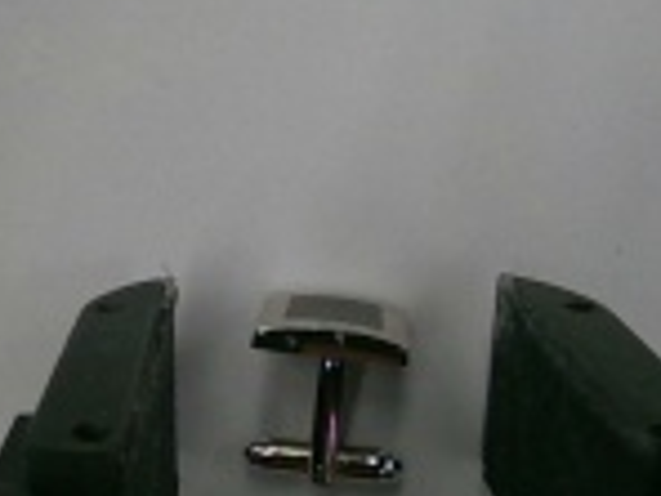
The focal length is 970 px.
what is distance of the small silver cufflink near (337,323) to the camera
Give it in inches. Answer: About 4.3 inches.
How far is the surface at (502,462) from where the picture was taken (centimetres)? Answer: It's about 9.9 centimetres away.
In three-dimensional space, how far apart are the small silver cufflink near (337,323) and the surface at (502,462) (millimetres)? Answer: Around 23 millimetres, point to point.
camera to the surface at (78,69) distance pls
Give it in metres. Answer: The surface at (78,69) sits about 0.120 metres away.
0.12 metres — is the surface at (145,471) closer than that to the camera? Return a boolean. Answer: True
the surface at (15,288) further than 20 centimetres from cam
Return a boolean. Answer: False
